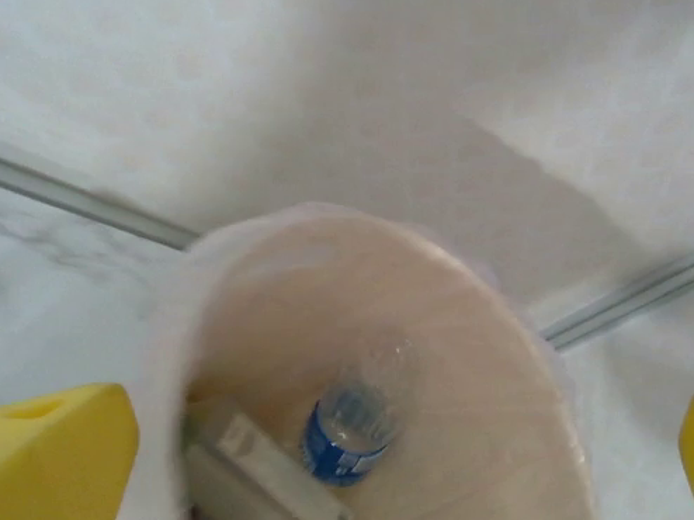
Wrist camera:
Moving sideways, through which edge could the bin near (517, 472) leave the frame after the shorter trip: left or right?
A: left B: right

B

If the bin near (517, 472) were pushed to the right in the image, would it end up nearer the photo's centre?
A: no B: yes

A

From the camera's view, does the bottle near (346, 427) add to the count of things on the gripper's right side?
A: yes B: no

B

